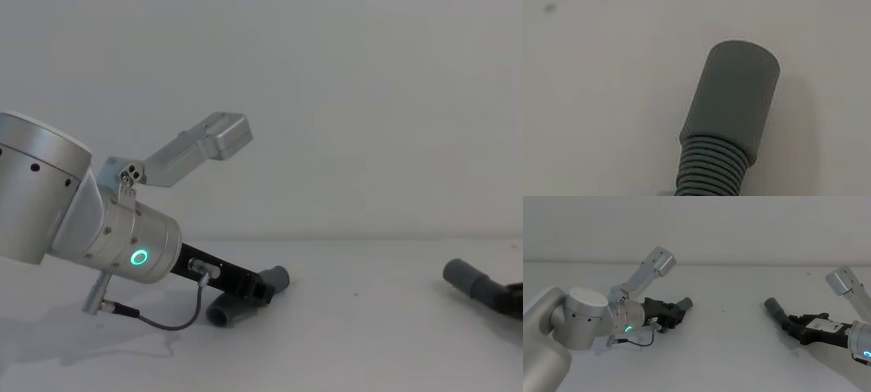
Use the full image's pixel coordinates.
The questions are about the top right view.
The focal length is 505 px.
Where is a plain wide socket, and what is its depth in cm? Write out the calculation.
Position in the image: (732, 92)
Endpoints: (697, 87), (768, 110)
Span in pixels = √((768 − 697)² + (110 − 87)²) = 75 px
Physical span ≈ 2.8 cm
Depth = focal length × physical span ÷ span in pixels = 505 × 2.8 ÷ 75 = 18.9 cm
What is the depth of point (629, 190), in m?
0.181
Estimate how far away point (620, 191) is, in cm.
18.1
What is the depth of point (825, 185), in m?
0.177
